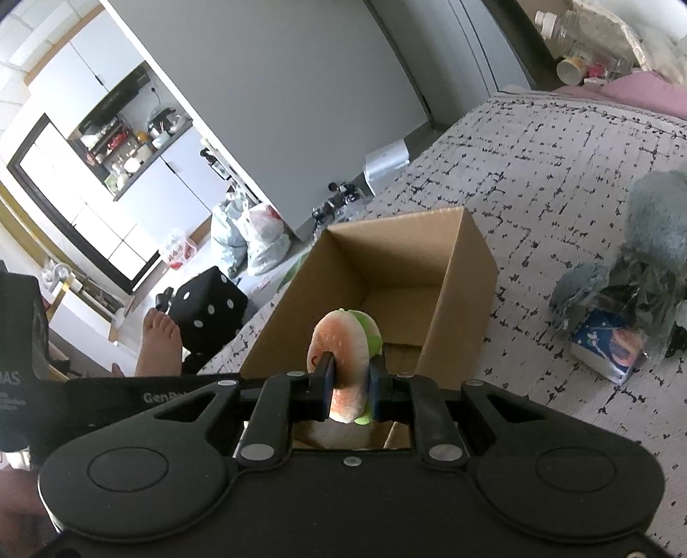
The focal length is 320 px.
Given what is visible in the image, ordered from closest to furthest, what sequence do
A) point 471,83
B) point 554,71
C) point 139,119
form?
point 554,71 → point 471,83 → point 139,119

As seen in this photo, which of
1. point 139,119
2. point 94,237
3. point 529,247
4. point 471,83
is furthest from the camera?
point 94,237

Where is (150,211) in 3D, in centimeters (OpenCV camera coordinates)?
(-150.5, -53.8, 201.2)

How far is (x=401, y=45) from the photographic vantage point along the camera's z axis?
1151 millimetres

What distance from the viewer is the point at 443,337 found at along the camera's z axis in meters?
0.174

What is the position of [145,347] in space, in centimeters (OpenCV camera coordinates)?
(-35.4, 10.8, 45.8)

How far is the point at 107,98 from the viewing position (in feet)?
4.980

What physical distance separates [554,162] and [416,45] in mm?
1182

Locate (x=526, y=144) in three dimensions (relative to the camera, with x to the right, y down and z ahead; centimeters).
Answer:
(23.3, -18.7, 35.7)

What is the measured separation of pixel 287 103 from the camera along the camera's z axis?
1.116 m

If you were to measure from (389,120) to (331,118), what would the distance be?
29.6cm

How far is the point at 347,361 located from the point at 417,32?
4.682ft

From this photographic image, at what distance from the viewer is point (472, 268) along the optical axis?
0.211m

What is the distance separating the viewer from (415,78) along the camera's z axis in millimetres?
1291

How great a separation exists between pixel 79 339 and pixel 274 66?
4.927ft

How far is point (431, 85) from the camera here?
1.244m

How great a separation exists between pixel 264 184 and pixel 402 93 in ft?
2.580

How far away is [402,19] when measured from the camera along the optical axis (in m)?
1.004

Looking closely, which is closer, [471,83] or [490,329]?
[490,329]

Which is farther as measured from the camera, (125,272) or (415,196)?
(125,272)

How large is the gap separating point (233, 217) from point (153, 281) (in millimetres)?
1478

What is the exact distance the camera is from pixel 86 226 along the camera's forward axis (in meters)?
2.058

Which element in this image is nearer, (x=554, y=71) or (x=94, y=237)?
(x=554, y=71)
